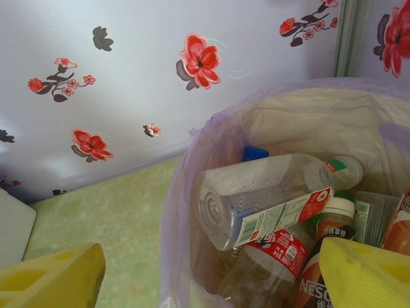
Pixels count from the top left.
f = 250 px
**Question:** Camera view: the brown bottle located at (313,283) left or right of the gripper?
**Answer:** Right.

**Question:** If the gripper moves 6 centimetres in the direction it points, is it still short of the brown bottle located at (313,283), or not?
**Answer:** Yep.

